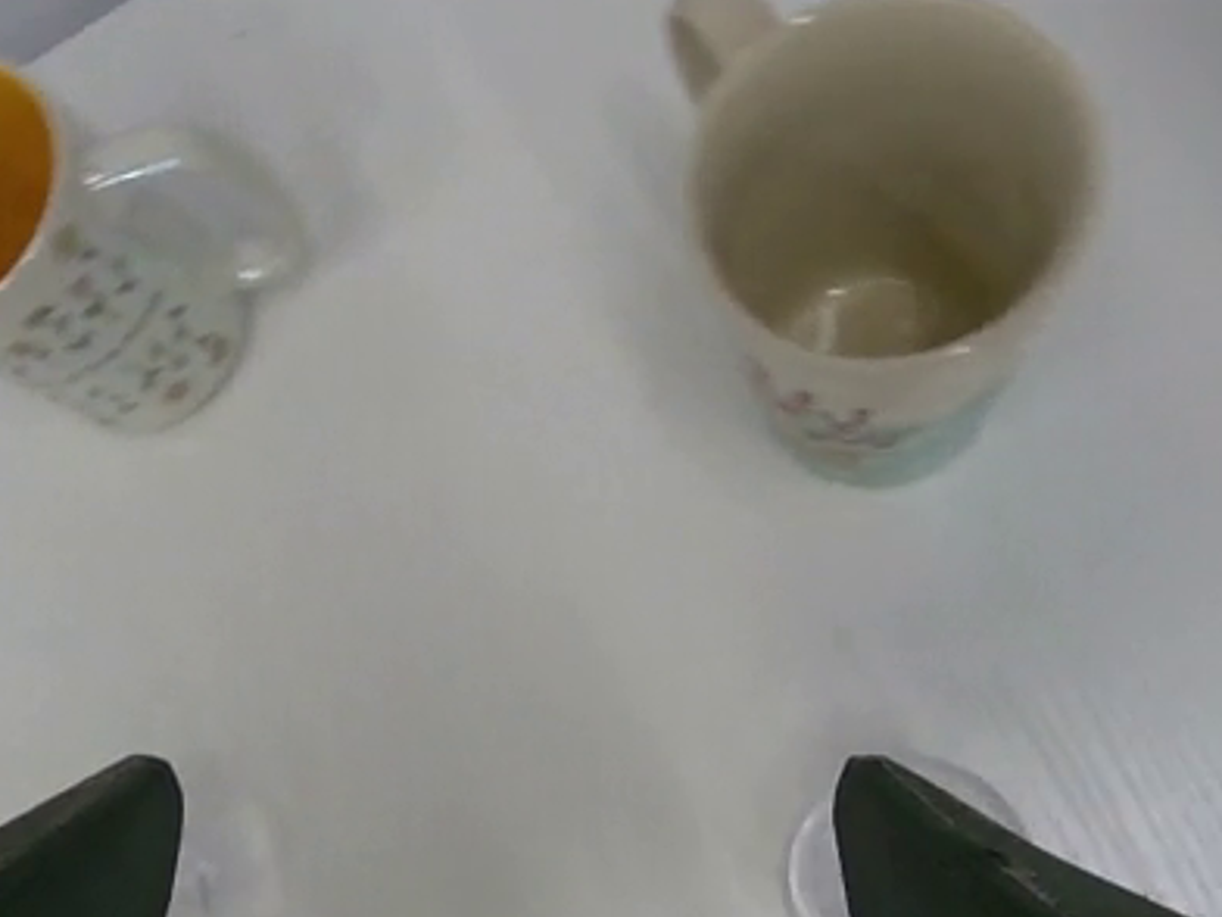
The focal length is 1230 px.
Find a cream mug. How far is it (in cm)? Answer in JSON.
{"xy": [896, 163], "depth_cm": 33.4}
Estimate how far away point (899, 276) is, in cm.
39.8
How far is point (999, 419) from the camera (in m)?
0.395
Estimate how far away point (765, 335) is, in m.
0.274
